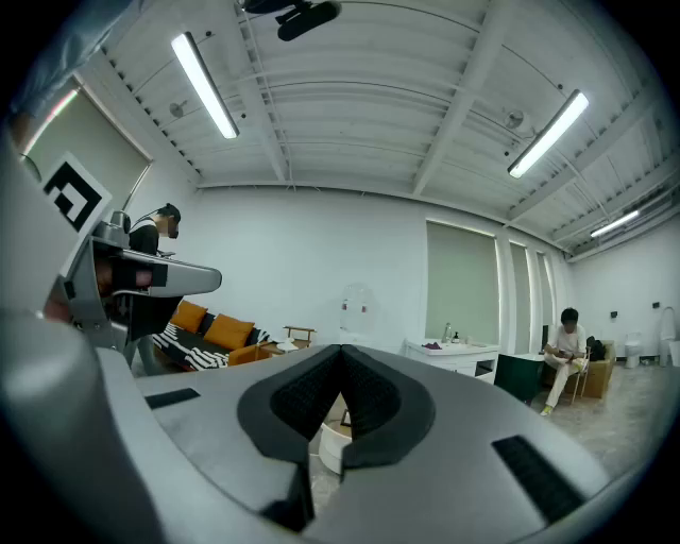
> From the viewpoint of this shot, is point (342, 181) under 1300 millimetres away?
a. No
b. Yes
a
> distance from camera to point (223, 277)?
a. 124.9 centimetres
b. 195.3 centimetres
b
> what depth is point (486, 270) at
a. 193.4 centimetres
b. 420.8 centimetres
a
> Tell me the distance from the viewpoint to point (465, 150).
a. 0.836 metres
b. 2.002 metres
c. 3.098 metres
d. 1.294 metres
d
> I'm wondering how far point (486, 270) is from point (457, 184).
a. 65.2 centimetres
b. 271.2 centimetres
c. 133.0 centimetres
c
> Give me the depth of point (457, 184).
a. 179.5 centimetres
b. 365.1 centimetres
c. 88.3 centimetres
a
